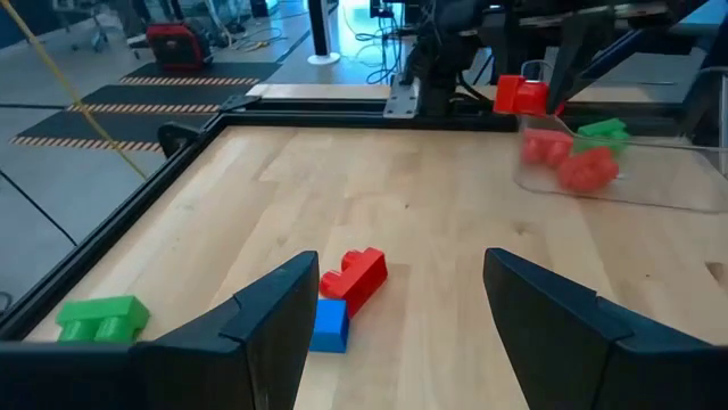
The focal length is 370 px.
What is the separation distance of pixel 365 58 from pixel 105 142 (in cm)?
227.6

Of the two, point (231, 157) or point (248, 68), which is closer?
point (231, 157)

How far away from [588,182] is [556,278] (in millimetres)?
413

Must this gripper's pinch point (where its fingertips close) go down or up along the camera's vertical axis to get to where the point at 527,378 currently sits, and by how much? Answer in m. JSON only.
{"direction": "down", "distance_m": 0.020}

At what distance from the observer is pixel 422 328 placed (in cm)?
32.4

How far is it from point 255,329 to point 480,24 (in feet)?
1.247

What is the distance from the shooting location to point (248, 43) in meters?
4.174

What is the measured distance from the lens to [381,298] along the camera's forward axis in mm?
352

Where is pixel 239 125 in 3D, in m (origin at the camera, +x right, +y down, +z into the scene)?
(-0.225, -0.147, 0.650)

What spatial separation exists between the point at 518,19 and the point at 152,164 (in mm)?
2464

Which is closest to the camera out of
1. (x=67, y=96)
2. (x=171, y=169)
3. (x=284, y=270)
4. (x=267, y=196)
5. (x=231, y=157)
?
(x=284, y=270)

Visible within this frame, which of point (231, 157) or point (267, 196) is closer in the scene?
point (267, 196)

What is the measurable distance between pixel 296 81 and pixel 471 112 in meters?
2.869

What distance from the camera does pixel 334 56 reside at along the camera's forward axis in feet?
11.816

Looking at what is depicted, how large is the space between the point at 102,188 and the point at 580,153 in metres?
2.483

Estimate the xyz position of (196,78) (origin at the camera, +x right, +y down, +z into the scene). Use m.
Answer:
(-1.603, -1.228, 3.439)

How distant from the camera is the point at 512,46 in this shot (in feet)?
1.100

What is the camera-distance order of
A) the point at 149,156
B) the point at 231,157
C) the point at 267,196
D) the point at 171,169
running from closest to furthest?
the point at 267,196, the point at 171,169, the point at 231,157, the point at 149,156

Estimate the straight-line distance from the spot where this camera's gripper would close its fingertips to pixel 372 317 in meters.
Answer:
0.241

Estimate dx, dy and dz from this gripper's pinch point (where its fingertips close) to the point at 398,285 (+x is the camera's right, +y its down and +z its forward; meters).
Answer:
(0.021, 0.056, 0.253)

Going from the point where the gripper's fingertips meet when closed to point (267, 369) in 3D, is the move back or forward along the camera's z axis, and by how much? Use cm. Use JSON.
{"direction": "back", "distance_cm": 4.0}

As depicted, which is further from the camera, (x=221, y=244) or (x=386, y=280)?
(x=221, y=244)

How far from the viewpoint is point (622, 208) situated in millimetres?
423

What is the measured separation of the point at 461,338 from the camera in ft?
1.031

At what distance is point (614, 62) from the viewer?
495 millimetres

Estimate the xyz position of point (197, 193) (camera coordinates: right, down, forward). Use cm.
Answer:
(-23.3, -2.2, 50.6)

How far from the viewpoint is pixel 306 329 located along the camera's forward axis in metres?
0.093
